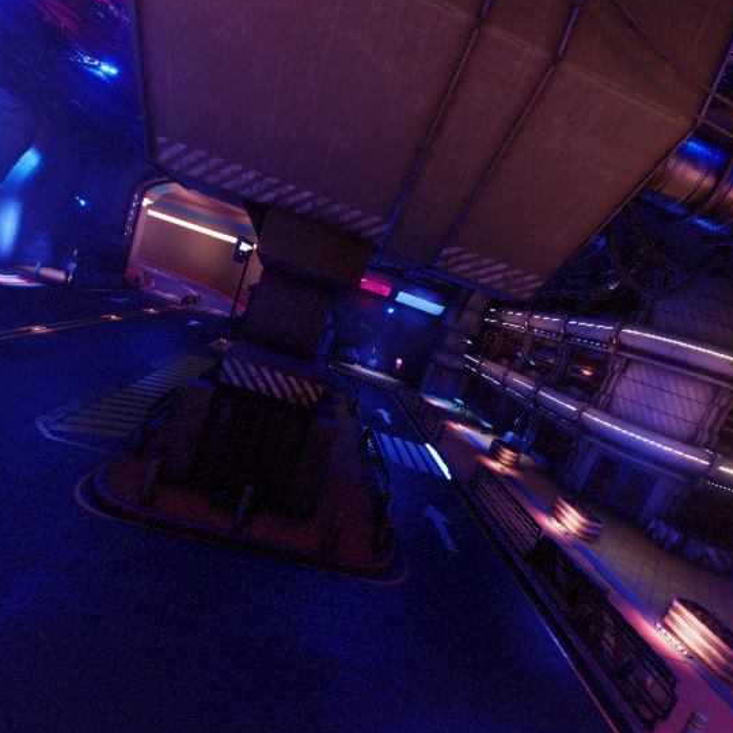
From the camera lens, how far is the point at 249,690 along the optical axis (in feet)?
21.7

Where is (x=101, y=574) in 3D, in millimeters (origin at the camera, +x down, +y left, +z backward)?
(3793, 4825, -7754)

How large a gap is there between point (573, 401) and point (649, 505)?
6.24 m

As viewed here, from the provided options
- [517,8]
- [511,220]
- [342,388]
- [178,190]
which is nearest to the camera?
[517,8]

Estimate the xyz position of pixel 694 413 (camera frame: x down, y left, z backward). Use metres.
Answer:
(2.24, -15.53, -20.73)

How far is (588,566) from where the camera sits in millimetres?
14937

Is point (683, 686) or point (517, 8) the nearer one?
point (517, 8)

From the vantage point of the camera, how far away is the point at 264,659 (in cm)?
723

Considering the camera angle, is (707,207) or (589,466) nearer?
(707,207)

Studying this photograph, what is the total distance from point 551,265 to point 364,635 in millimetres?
9326

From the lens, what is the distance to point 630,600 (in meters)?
13.5

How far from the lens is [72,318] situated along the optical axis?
23.8 meters

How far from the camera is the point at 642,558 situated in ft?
57.4

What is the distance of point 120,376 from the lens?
1768cm

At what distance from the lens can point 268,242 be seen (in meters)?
10.7

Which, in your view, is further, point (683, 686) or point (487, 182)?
point (683, 686)

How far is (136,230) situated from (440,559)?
45.0 metres

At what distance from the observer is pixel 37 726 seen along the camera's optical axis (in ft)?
17.1

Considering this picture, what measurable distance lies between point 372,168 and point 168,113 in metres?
4.43

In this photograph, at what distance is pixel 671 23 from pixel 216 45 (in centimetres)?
795

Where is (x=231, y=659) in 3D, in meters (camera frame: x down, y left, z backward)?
(4.82, 2.22, -7.02)

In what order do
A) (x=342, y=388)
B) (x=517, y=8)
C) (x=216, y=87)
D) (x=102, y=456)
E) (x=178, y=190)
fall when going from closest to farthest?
(x=517, y=8) → (x=216, y=87) → (x=102, y=456) → (x=342, y=388) → (x=178, y=190)

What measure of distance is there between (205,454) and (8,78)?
25161mm
